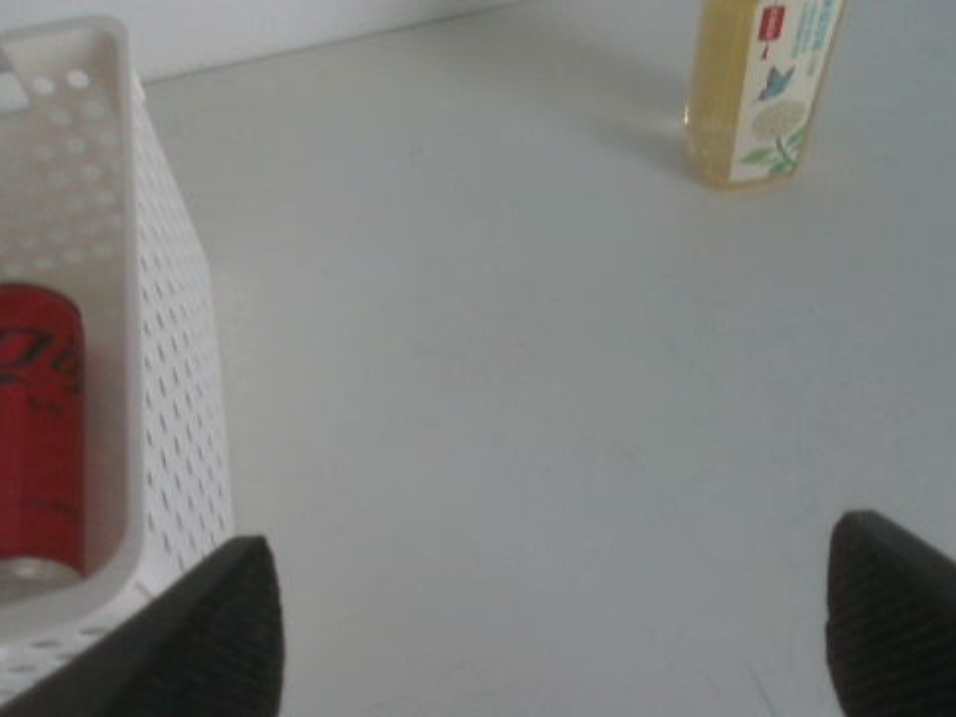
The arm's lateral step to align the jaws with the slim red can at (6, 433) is 0.211 metres left.
